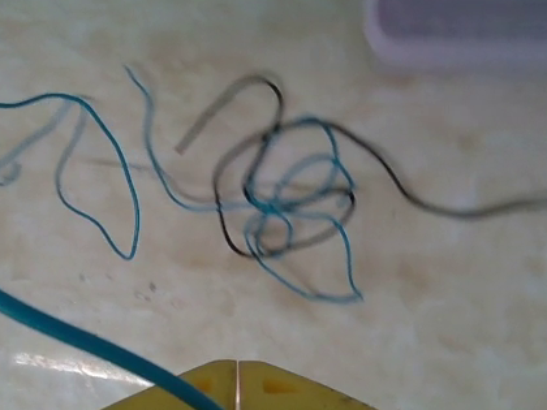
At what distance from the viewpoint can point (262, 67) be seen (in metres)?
0.31

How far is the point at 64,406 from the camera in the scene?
12.61 inches

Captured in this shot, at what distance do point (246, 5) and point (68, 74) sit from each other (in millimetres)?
123

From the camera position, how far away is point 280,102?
0.31 meters

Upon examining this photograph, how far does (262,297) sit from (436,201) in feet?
0.38

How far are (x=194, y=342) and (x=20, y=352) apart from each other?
0.385 ft

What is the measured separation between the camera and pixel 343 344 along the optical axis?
0.31m

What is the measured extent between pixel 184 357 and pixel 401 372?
12.9 centimetres

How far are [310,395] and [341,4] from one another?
276 millimetres

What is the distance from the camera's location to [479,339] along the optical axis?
300 millimetres

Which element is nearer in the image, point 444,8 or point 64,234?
point 444,8

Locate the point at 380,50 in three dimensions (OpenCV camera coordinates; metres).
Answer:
(0.046, -0.067, 0.224)

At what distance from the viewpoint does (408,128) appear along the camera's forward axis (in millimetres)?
304

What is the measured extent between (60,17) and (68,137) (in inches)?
3.12

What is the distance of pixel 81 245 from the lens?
320 millimetres

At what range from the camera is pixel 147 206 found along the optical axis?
0.32 metres

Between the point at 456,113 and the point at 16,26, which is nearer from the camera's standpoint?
the point at 456,113

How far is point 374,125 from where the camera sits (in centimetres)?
30.6

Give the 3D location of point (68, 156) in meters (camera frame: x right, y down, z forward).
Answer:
(-0.132, -0.031, 0.321)

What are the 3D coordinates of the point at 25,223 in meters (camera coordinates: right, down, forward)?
(-0.162, 0.012, 0.323)
